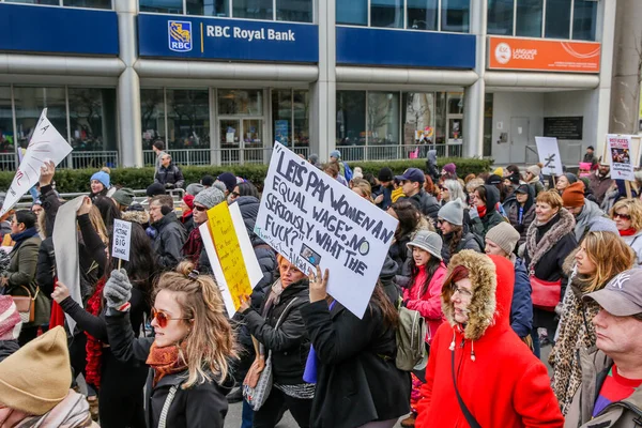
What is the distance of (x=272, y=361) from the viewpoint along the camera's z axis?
4031mm

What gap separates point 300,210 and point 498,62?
71.8 ft

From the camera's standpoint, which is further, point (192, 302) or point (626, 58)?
point (626, 58)

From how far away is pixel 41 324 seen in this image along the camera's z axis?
5.78 meters

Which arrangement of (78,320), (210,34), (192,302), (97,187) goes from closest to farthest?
(192,302) → (78,320) → (97,187) → (210,34)

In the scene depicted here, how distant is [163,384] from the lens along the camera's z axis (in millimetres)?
2988

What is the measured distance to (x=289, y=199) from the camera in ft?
11.9

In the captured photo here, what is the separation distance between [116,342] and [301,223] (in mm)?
1316

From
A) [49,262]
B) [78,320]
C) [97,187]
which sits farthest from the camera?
[97,187]

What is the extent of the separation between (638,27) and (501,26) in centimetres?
730

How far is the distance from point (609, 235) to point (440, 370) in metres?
1.72

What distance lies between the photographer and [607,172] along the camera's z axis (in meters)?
12.1

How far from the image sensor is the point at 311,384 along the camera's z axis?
12.9ft

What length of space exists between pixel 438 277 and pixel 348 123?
19.4 m

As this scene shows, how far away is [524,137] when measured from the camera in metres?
28.8

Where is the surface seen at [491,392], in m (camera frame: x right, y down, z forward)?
(0.80, 0.83, 2.87)

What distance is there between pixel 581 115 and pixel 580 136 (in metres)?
0.94

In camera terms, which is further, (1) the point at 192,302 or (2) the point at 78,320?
(2) the point at 78,320

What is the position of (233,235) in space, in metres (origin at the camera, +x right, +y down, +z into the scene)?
(-0.55, 0.14, 3.89)

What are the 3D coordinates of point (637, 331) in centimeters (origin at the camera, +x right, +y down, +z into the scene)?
(126, 47, 245)

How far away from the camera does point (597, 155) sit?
2586cm

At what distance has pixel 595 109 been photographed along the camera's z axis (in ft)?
85.5

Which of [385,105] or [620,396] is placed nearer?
[620,396]
